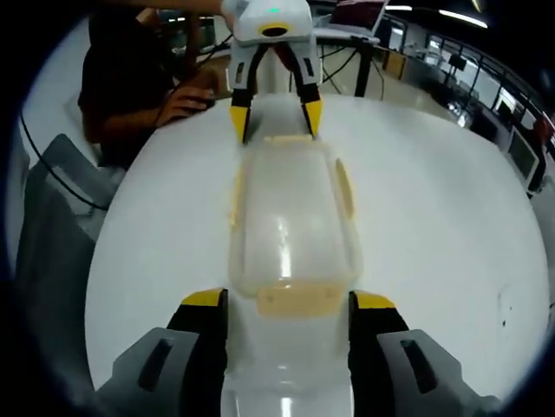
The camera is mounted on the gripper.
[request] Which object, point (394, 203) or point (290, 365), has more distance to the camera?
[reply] point (394, 203)
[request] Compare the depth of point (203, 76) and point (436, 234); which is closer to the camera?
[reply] point (436, 234)
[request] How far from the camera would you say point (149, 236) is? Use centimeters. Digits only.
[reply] 16.2
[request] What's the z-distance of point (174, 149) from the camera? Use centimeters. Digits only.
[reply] 24.4
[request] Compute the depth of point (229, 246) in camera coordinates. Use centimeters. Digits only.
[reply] 15.7
